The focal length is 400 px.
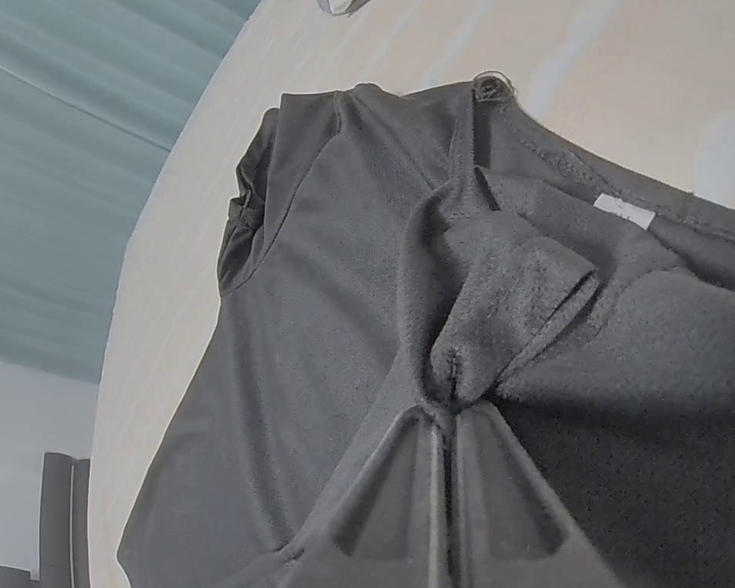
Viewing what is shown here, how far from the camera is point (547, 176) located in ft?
0.41

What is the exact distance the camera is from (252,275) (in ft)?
0.96

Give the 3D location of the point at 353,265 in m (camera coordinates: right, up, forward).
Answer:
(-0.007, 0.014, 0.198)

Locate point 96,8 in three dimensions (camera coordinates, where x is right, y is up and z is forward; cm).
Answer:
(-99.7, 90.3, 104.3)

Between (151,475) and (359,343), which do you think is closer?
(359,343)

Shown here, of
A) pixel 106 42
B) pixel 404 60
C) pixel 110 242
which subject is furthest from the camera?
pixel 110 242

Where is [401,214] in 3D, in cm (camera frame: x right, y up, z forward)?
(1.5, 3.5, 17.8)

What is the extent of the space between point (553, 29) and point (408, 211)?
104 millimetres

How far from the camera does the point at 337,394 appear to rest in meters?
0.19

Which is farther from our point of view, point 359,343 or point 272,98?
point 272,98

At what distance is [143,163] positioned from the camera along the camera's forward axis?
1.49m

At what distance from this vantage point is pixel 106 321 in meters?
2.00

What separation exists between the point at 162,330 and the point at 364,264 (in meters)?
0.43

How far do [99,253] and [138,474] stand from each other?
1.59m

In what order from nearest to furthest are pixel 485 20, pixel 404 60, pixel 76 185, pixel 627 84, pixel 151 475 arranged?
pixel 627 84
pixel 485 20
pixel 404 60
pixel 151 475
pixel 76 185

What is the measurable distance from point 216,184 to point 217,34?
1144mm

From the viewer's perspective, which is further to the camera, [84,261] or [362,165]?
[84,261]

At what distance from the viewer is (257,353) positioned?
0.26 metres

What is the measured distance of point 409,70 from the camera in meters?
0.21

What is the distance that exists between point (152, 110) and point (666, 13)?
1.69m

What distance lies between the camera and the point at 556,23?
5.24 inches

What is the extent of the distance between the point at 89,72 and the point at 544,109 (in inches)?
66.11

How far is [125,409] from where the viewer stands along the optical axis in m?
0.64
